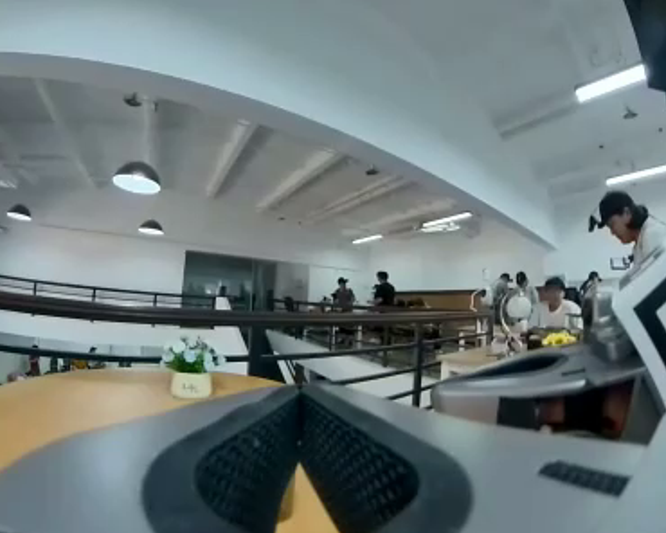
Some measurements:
> Tell me if the spot at pixel (445,290) is nearer to the camera than 12m.
yes
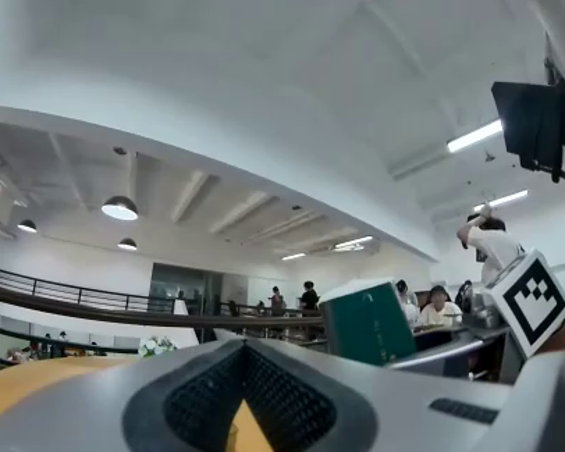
> Tell me if the spot at pixel (290,134) is nearer to the camera than 0.9m.
no
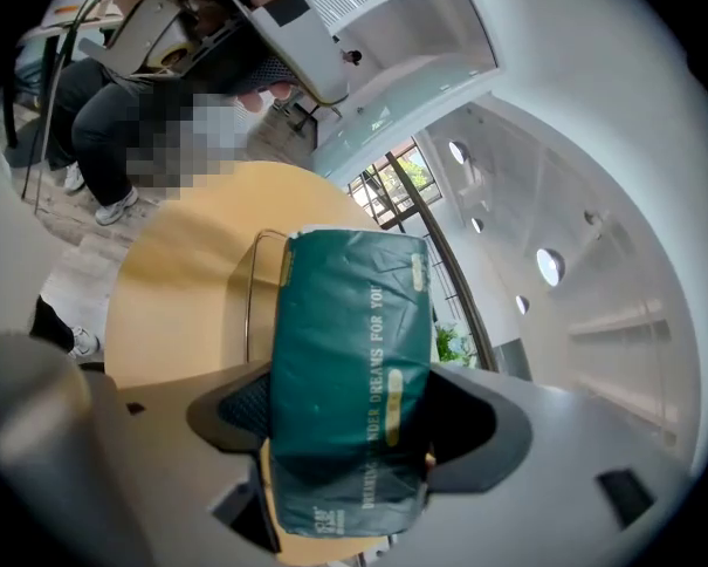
> Tell me if the spot at pixel (493,298) is nearer to the camera than 2m.
no
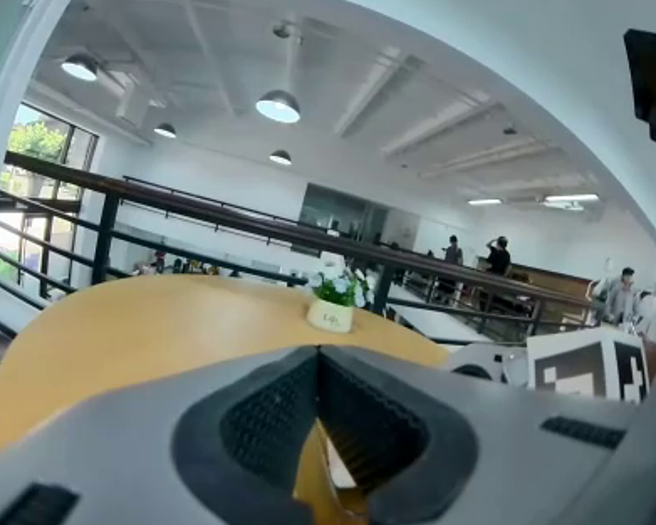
> Tell me if the spot at pixel (485,180) is nearer to the camera than 2m.
no
